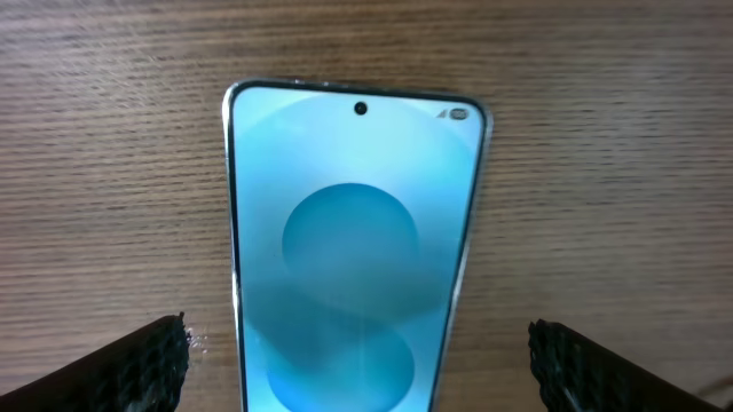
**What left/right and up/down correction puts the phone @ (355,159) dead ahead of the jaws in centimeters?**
0.2 cm left and 3.8 cm up.

